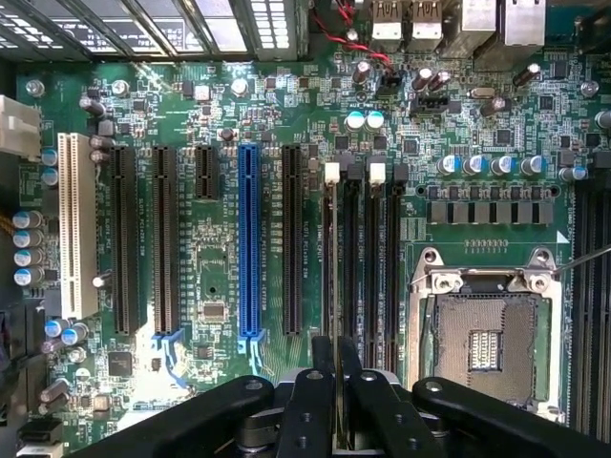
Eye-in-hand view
Checking: how far is the spot at pixel <527, 102> from my camera right now? No need to be exact.
=> 18 cm
Camera distance of the motherboard near <221, 259>? No need to be exact.
=> 19 cm
Depth order question: does the spot at pixel <378, 382> come after the spot at pixel <448, 31> going away from the camera? Answer yes or no.
=> No
Quick one: depth of the spot at pixel <32, 390>? No need to be exact.
=> 18 cm
Estimate depth: the spot at pixel <253, 363>. No need to be exact.
=> 17 cm
Estimate the camera's range to the spot at pixel <219, 374>. No need to be exact.
=> 19 cm
